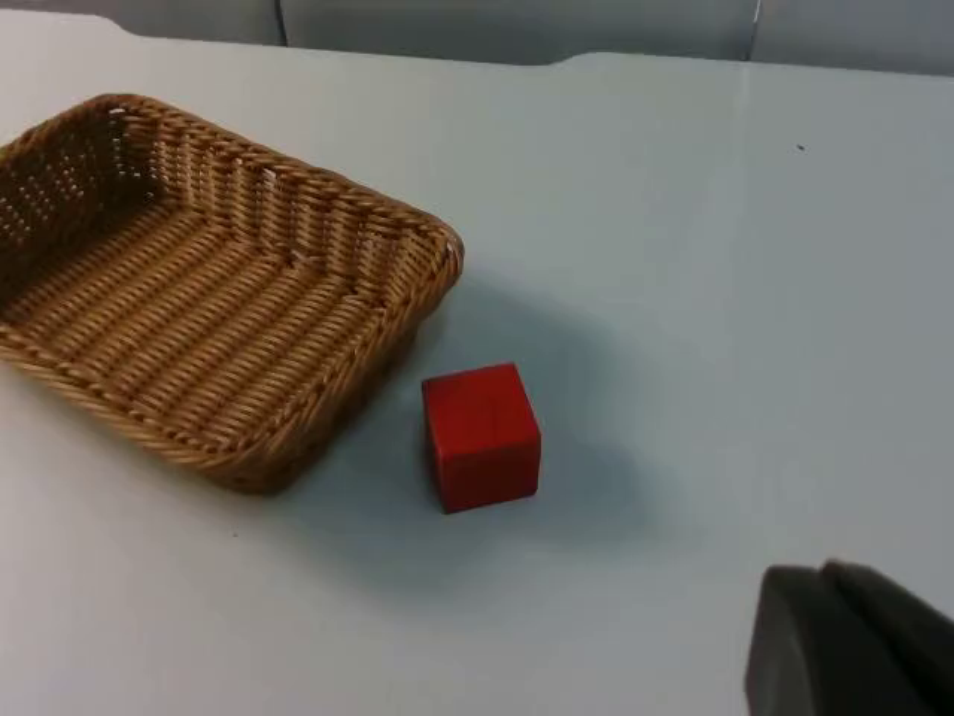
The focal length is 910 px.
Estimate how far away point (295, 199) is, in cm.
54.5
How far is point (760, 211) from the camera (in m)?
0.609
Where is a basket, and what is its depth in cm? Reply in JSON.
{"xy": [213, 291], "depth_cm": 55.1}
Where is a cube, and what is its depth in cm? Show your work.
Position in the image: (479, 413)
Edge pixels: (470, 372), (496, 502)
Size in pixels = √((496 − 470)² + (502 − 372)²) = 133 px
Real size ≈ 6.6 cm
Depth = focal length × real size ÷ size in pixels = 910 × 6.6 ÷ 133 = 45.2 cm
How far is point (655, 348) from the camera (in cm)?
52.8
